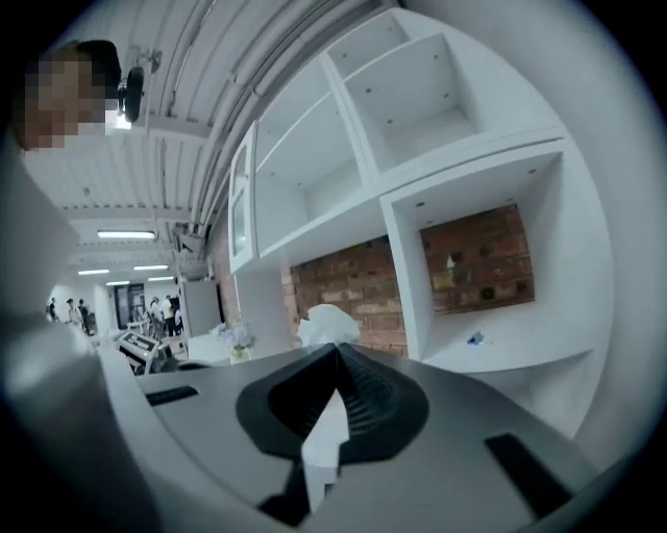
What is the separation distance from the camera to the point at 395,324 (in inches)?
19.73

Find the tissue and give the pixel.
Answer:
(328,324)

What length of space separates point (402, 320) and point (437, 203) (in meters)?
0.390

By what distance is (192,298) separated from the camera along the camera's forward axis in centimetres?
183.4

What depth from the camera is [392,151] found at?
40.5 cm

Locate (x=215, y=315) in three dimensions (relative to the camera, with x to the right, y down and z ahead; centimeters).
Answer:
(-186.3, 75.4, 202.7)

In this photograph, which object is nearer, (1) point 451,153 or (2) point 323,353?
(2) point 323,353

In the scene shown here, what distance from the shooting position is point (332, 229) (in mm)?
329

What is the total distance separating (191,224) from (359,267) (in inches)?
114.89

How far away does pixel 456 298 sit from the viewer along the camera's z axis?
1.230ft

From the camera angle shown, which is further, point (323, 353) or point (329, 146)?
point (329, 146)

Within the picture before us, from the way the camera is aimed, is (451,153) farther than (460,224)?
No

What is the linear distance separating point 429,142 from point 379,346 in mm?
685

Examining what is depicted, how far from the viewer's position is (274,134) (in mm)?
574

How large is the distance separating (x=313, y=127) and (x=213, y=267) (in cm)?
311.3

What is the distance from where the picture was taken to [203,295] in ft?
6.478

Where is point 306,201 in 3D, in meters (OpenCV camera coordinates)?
(-0.129, -0.292, 0.662)

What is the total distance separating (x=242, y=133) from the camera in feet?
3.388
